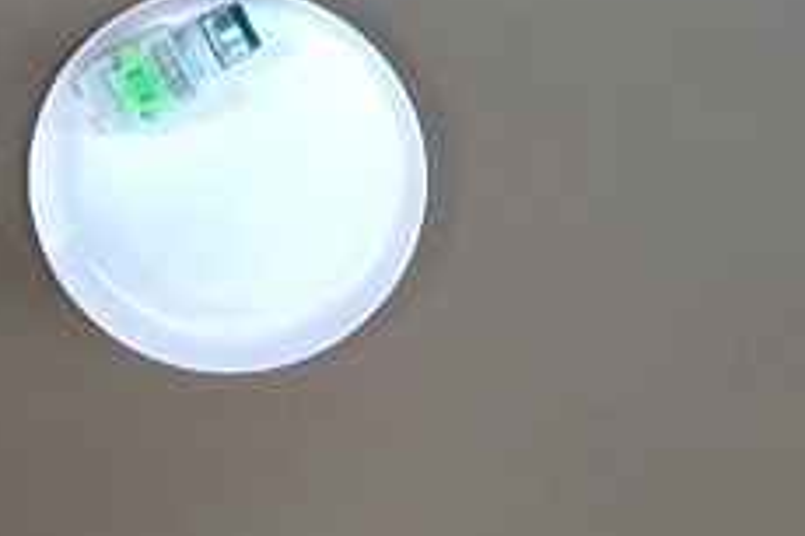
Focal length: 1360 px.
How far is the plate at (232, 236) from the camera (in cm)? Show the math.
Real size ≈ 18.4 cm
Opposite edges: (29, 180), (425, 180)
Apparent size = 425 − 29 = 396 px
Distance from the camera = focal length × real size / apparent size = 1360 × 18.4 / 396 = 63.2 cm
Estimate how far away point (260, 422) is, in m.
0.669
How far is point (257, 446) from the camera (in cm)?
67.2
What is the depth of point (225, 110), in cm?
63.8
